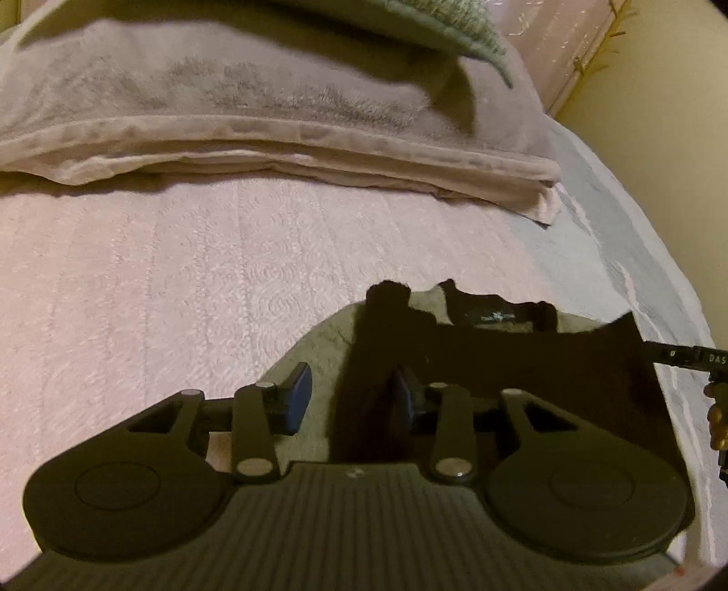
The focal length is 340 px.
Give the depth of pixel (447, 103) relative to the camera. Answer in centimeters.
24.3 centimeters, roughly.
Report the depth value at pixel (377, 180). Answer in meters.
Maybe 0.239 meters.
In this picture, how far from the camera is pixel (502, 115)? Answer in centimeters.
It's 26.5 centimeters away.
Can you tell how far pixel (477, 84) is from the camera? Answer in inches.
It's roughly 9.7 inches from the lens.
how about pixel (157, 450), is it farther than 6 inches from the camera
No
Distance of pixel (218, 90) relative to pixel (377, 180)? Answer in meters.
About 0.134 meters.
